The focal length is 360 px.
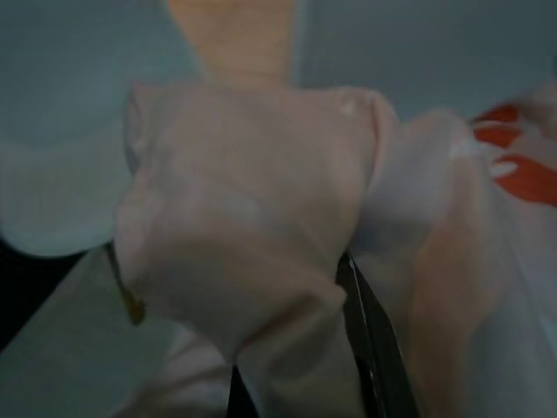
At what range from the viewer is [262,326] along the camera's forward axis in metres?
0.06

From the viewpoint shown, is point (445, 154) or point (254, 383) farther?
point (445, 154)

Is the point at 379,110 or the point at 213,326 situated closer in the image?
the point at 213,326

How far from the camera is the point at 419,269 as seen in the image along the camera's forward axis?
10.1 cm

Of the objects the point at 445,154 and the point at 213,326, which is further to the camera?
the point at 445,154

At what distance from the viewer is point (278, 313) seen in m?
0.06

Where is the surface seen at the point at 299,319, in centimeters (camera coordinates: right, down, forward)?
(0.3, 2.0, 6.4)

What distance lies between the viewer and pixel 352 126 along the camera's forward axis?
0.10m

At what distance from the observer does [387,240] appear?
0.10m

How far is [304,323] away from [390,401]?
20 millimetres

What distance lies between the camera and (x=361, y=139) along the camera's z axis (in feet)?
0.32

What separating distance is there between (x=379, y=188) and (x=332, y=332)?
46mm

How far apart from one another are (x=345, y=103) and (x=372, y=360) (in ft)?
0.24

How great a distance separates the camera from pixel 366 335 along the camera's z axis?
67mm

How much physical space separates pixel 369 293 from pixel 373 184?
0.03 m

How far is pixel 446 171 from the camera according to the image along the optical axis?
103mm

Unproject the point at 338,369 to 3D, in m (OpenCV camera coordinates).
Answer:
(0.010, 0.029, 0.065)

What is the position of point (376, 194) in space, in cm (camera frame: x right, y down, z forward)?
(2.6, -0.4, 9.7)

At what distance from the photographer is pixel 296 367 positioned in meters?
0.06
